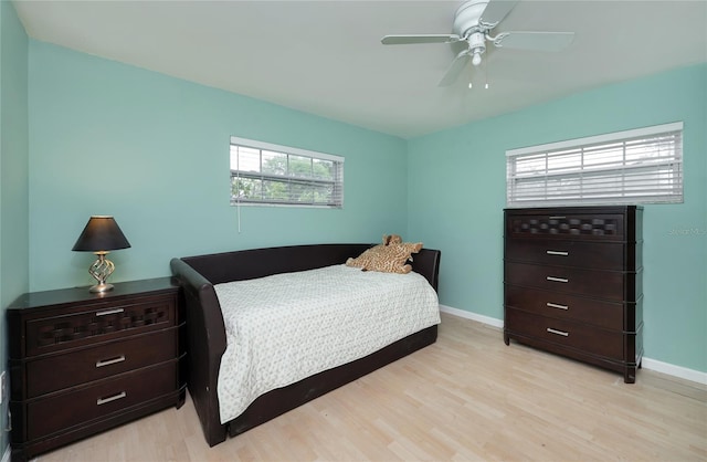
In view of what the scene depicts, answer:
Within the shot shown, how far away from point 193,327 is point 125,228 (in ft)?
3.28

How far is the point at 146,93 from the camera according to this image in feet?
7.12

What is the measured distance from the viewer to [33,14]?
160cm

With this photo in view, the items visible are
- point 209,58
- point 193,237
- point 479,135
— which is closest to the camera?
point 209,58

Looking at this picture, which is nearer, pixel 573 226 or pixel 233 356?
pixel 233 356

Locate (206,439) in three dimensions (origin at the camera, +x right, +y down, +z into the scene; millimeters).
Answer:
(-770, 1087, 1541)

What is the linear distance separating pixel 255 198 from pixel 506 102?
2.55 meters

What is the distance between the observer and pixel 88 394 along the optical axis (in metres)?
1.55

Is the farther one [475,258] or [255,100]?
[475,258]

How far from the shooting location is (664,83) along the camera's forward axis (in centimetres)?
224

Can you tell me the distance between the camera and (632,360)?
2090 millimetres

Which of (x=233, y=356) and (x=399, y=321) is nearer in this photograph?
(x=233, y=356)

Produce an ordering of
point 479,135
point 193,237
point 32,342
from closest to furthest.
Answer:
1. point 32,342
2. point 193,237
3. point 479,135

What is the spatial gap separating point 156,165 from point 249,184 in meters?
0.73

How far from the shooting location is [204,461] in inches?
55.7

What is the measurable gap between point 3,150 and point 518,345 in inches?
148

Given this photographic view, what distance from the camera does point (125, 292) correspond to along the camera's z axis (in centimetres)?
171

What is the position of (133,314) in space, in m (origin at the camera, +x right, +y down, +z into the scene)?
(-1.25, 0.47, 1.67)

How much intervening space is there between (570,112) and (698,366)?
7.23ft

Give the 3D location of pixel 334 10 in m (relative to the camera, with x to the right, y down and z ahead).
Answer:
(-0.10, -1.17, 1.56)

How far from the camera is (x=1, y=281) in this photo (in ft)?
4.48

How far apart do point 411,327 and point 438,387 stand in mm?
515

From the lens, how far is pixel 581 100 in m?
2.63
